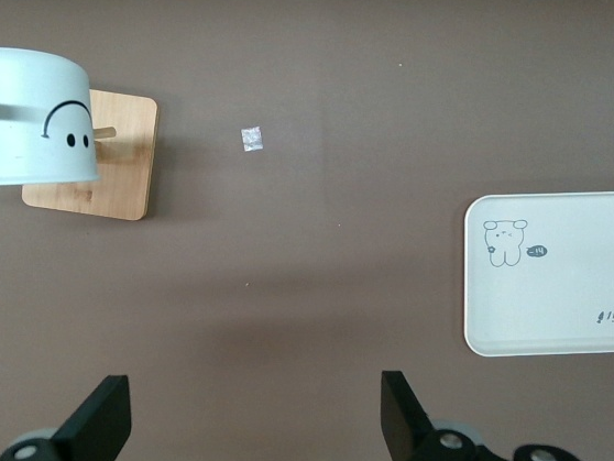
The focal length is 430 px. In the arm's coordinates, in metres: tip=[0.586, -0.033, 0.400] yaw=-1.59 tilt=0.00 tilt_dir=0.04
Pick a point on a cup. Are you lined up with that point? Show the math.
Cup: pixel (25, 133)
Spot straight below the gripper: (277, 242)
Error right in the picture ≈ -0.153 m
Error up in the picture ≈ 0.113 m
Picture right, in the arm's axes = (cos(yaw), sin(yaw)) = (cos(-1.59), sin(-1.59)) = (-0.019, -1.000)
Picture up, in the arm's axes = (-sin(yaw), cos(yaw)) = (1.000, -0.019)
Move = error right × picture right + error up × picture up = -0.153 × (-0.019, -1.000) + 0.113 × (1.000, -0.019) = (0.116, 0.151) m
Target = tip + move = (0.586, -0.033) + (0.116, 0.151) = (0.702, 0.118) m
Distance to move = √(0.116² + 0.151²) = 0.190 m
Lined up (within 0.02 m)? 0.190 ≥ 0.02, so no
